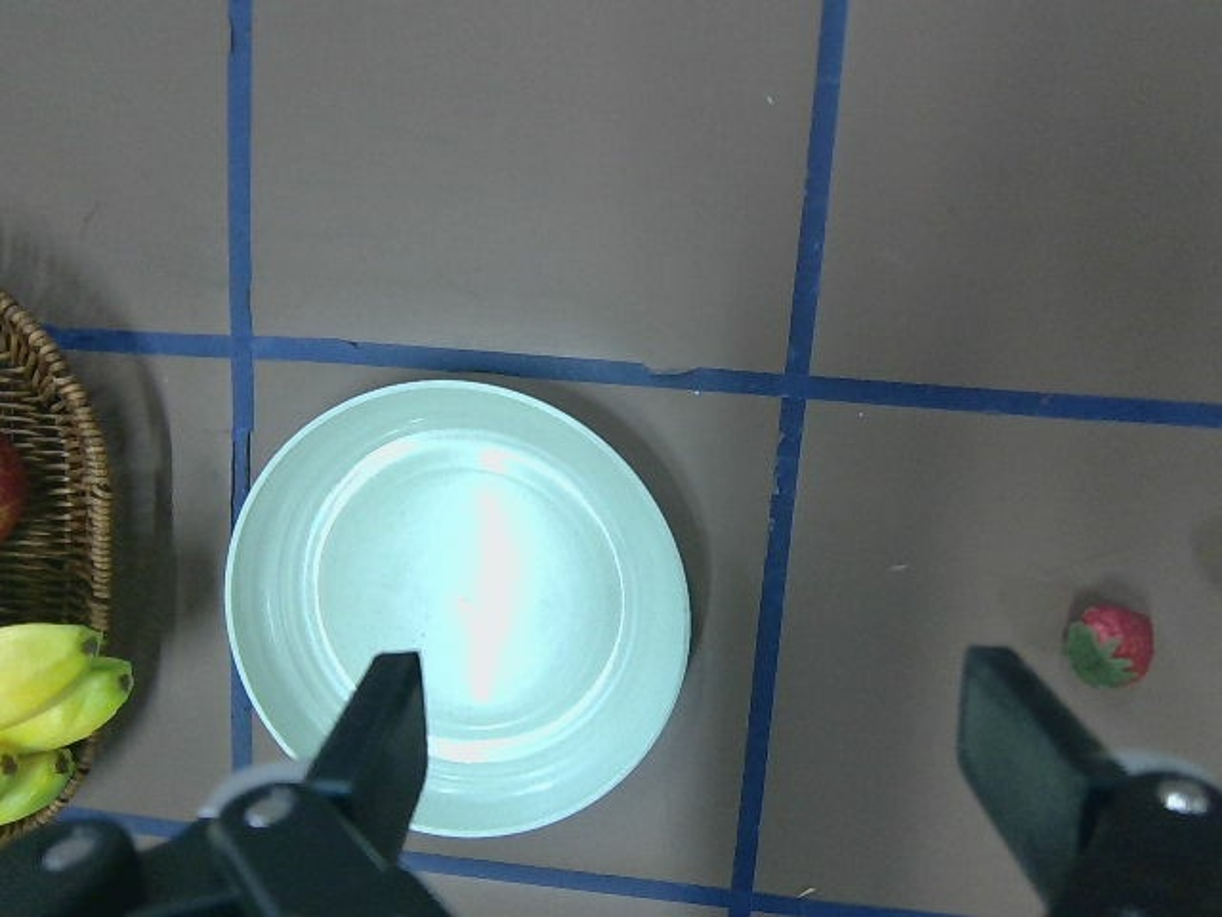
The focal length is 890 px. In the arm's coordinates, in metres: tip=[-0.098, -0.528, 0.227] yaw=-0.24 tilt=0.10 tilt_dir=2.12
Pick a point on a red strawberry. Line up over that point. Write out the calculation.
Red strawberry: at (1110, 640)
Going straight down, the gripper lands at: (701, 473)
Offset right in the picture ≈ 0.160 m
Offset up in the picture ≈ -0.063 m
Picture right, in the arm's axes = (cos(yaw), sin(yaw)) = (cos(-0.24), sin(-0.24)) = (0.971, -0.238)
Picture up, in the arm's axes = (-sin(yaw), cos(yaw)) = (0.238, 0.971)
Move = offset right × picture right + offset up × picture up = 0.160 × (0.971, -0.238) + (-0.063) × (0.238, 0.971) = (0.140, -0.099) m
Target = tip + move = (-0.098, -0.528) + (0.140, -0.099) = (0.042, -0.627) m
Length of the move = √(0.140² + (-0.099)²) = 0.171 m
Lined up before the move (within 0.02 m)? 0.171 ≥ 0.02, so no
